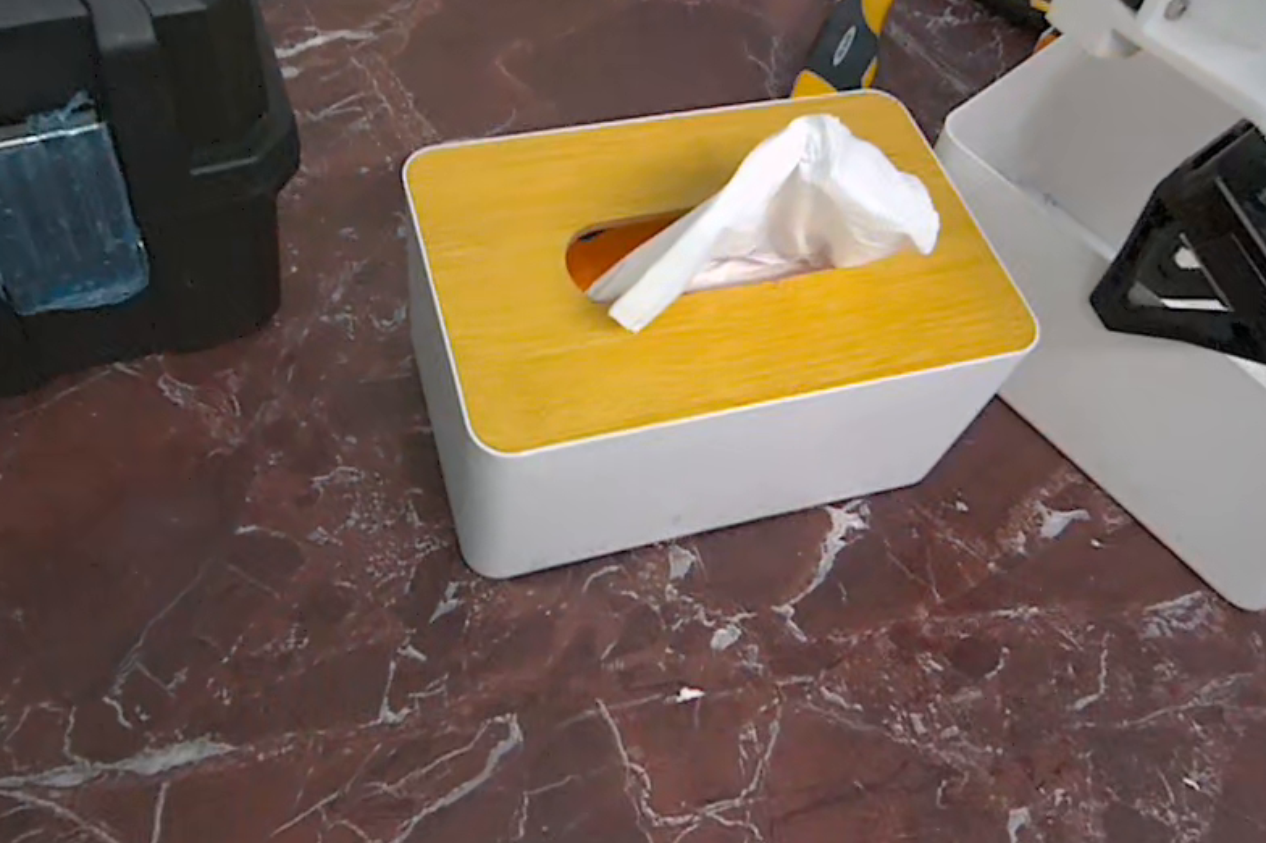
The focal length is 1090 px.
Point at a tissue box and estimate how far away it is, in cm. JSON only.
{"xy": [788, 393], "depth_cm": 35.9}
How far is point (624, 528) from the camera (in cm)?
40.2
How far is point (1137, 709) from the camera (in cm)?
41.2
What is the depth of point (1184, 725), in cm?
40.9
